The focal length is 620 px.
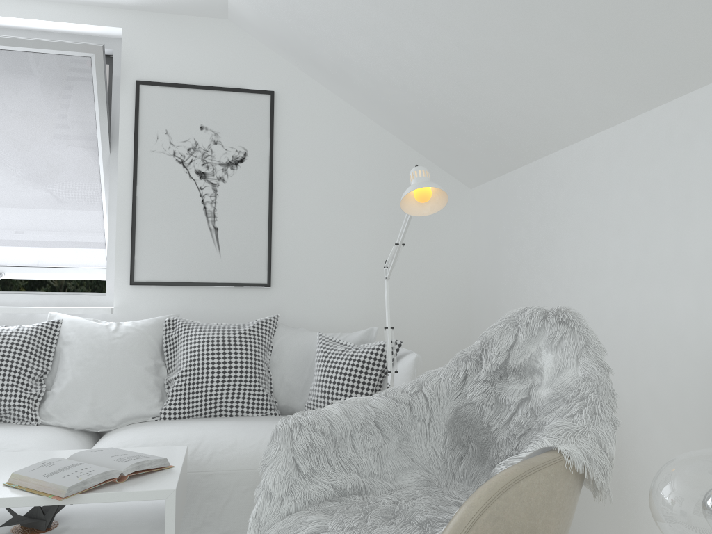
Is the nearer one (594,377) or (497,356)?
(594,377)

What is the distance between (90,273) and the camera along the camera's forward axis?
3624 millimetres

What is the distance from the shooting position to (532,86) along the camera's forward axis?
2321mm

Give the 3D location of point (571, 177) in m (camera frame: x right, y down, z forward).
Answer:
(0.89, -0.37, 2.54)

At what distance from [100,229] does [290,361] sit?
1.51 m

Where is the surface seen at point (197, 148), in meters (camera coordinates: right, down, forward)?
(-0.84, -0.63, 3.28)

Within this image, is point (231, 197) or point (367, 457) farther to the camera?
point (231, 197)

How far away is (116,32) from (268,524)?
2.82 meters

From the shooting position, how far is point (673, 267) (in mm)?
1944

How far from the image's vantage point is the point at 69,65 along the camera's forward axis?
312 centimetres

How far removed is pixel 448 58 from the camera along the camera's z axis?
2.47m

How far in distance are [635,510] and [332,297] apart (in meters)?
1.81

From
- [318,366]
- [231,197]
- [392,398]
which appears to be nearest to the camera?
[392,398]

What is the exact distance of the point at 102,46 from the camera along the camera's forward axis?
3.08m

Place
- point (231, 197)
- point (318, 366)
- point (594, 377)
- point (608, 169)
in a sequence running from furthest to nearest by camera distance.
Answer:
point (231, 197) → point (318, 366) → point (608, 169) → point (594, 377)

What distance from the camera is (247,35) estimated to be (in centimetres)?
337

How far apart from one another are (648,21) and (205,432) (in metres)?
2.03

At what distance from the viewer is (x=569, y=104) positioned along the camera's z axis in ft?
7.52

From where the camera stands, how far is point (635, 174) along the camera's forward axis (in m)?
2.13

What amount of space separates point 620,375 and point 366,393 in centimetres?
95

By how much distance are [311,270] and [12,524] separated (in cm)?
204

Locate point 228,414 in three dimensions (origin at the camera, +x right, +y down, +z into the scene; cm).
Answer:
(-55, 64, 266)

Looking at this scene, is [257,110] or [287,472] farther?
[257,110]
